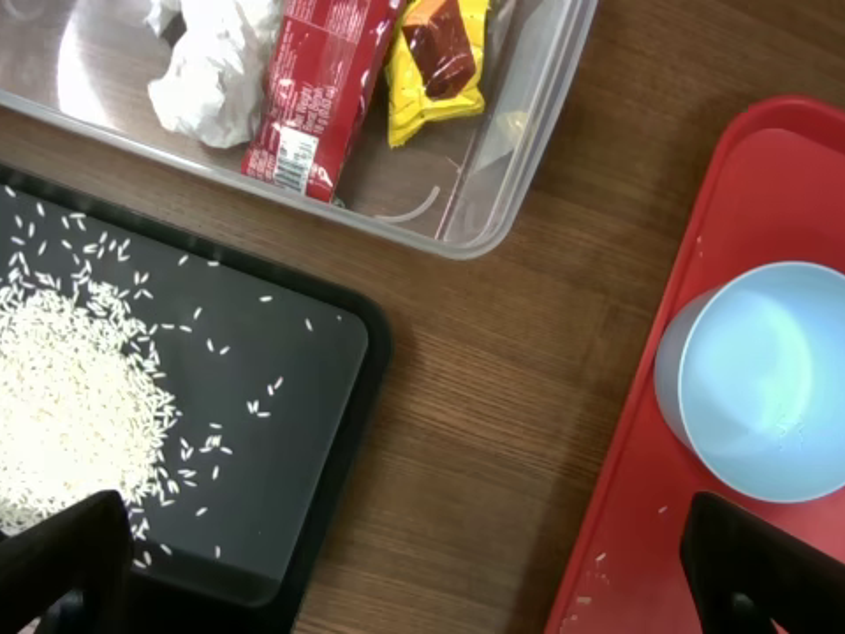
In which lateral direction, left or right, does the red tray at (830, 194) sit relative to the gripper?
From what I can see, right.
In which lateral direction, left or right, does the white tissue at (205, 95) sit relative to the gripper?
From what I can see, left.
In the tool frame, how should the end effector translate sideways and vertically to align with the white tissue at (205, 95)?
The gripper should go 8.4 cm left and 5.2 cm up.
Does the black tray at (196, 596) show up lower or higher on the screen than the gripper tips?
The black tray at (196, 596) is lower in the photo.
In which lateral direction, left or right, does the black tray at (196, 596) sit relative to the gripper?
From what I can see, left.
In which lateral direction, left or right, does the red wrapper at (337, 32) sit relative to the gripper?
From what I can see, left.
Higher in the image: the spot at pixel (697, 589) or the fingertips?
The fingertips are higher in the image.
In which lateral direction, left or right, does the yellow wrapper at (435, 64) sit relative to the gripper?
From what I can see, right.
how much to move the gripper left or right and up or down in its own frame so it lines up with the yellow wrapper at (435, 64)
Shift 1.1 cm right and 6.2 cm up.
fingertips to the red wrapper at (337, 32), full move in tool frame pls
In the end effector's own frame, reaching the red wrapper at (337, 32) takes a move of 3.3 cm left, 7.5 cm up and 20.9 cm forward.
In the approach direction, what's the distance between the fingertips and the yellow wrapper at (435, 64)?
Approx. 21.9 cm.
